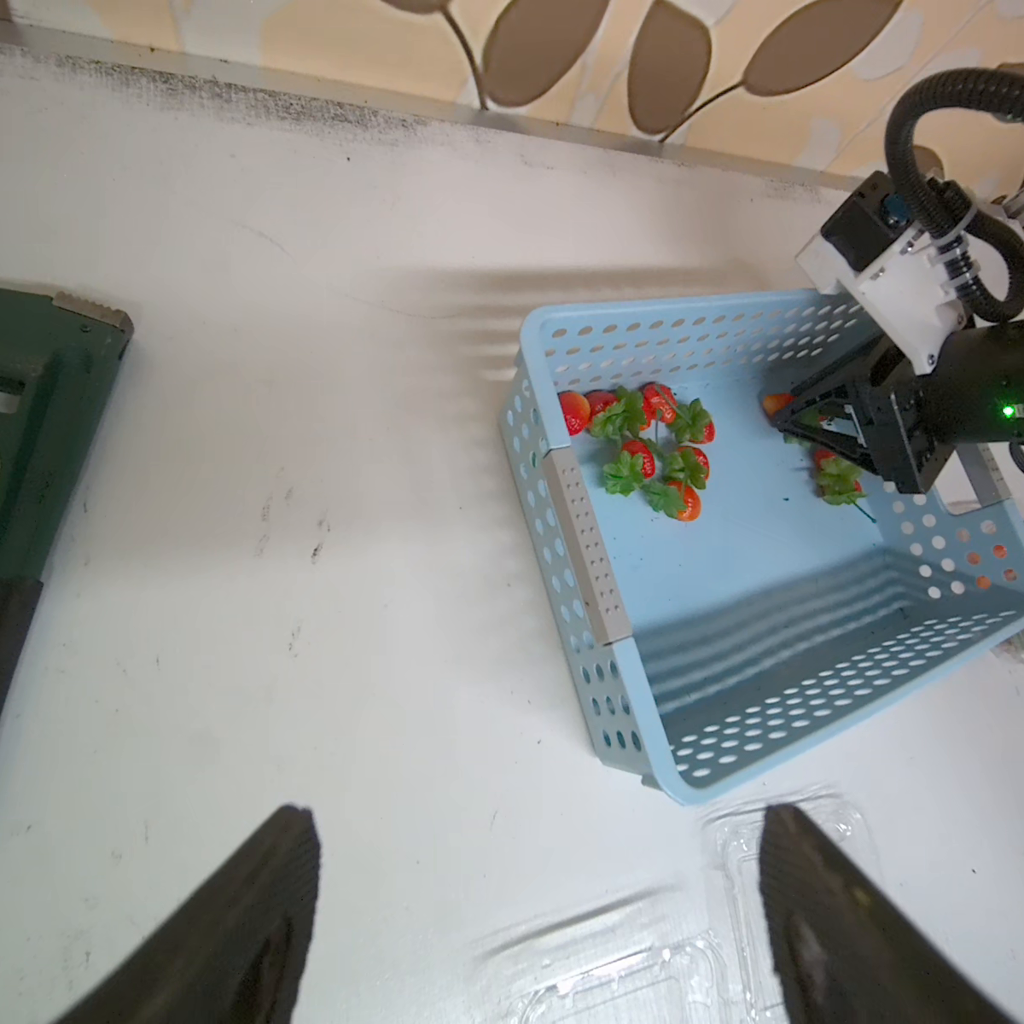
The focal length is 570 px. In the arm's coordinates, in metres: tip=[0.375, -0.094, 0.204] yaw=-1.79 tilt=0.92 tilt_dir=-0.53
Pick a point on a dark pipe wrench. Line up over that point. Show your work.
Dark pipe wrench: pixel (33, 346)
Going straight down, the gripper lands at: (384, 788)
Offset right in the picture ≈ -0.164 m
Offset up in the picture ≈ 0.163 m
Picture right, in the arm's axes = (cos(yaw), sin(yaw)) = (cos(-1.79), sin(-1.79)) = (-0.217, -0.976)
Picture up, in the arm's axes = (-sin(yaw), cos(yaw)) = (0.976, -0.217)
Move = offset right × picture right + offset up × picture up = -0.164 × (-0.217, -0.976) + 0.163 × (0.976, -0.217) = (0.195, 0.125) m
Target = tip + move = (0.375, -0.094) + (0.195, 0.125) = (0.570, 0.031) m
Length of the move = √(0.195² + 0.125²) = 0.232 m
Lined up before the move (within 0.02 m)? 0.232 ≥ 0.02, so no
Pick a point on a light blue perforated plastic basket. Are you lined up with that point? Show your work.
Light blue perforated plastic basket: pixel (750, 624)
Going straight down, the gripper lands at: (384, 788)
Offset right in the picture ≈ 0.211 m
Offset up in the picture ≈ 0.082 m
Picture right, in the arm's axes = (cos(yaw), sin(yaw)) = (cos(-1.79), sin(-1.79)) = (-0.217, -0.976)
Picture up, in the arm's axes = (-sin(yaw), cos(yaw)) = (0.976, -0.217)
Move = offset right × picture right + offset up × picture up = 0.211 × (-0.217, -0.976) + 0.082 × (0.976, -0.217) = (0.034, -0.224) m
Target = tip + move = (0.375, -0.094) + (0.034, -0.224) = (0.409, -0.318) m
Length of the move = √(0.034² + (-0.224)²) = 0.227 m
Lined up (within 0.02 m)? 0.227 ≥ 0.02, so no
